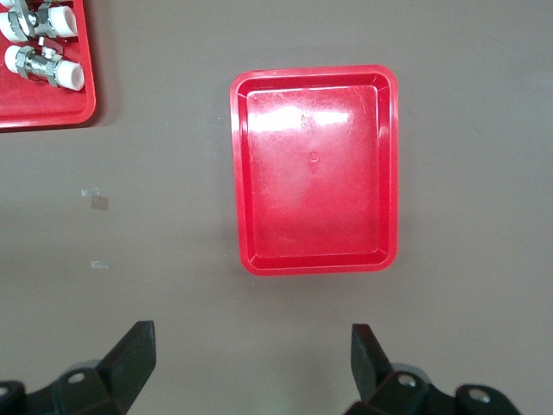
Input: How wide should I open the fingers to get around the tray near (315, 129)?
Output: 26.0 centimeters
